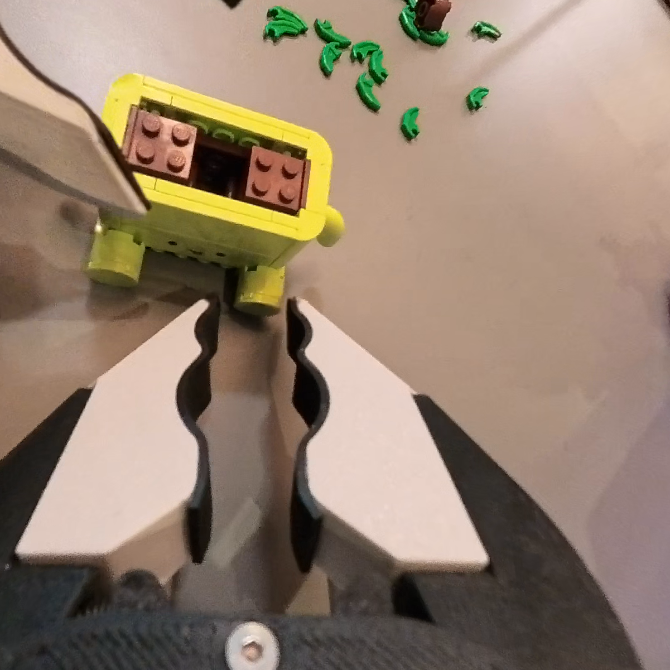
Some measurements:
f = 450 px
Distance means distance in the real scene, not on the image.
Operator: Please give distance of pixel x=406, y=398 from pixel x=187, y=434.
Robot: About 4.5 centimeters.
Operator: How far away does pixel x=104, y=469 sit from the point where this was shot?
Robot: About 7.0 centimeters.
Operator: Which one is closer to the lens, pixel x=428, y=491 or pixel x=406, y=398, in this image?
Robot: Pixel x=428, y=491.
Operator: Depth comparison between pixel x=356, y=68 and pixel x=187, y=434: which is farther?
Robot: Pixel x=356, y=68.
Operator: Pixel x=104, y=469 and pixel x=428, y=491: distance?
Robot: About 5.4 centimeters.
